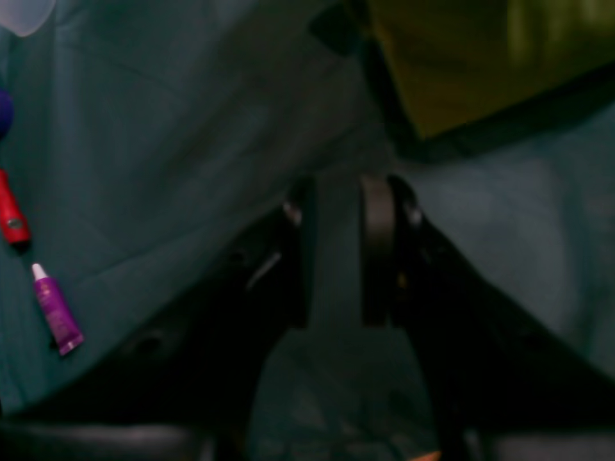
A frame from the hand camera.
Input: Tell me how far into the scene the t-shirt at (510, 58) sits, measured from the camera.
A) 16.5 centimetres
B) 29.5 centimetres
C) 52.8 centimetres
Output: A) 16.5 centimetres
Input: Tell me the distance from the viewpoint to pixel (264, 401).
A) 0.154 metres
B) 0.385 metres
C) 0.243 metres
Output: C) 0.243 metres
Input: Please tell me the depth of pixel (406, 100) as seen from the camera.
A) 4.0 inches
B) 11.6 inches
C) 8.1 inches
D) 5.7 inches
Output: C) 8.1 inches
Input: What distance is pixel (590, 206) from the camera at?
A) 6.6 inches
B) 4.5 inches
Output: A) 6.6 inches
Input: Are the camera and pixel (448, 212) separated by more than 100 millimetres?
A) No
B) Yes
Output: B) Yes
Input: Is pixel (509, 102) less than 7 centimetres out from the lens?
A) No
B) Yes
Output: A) No
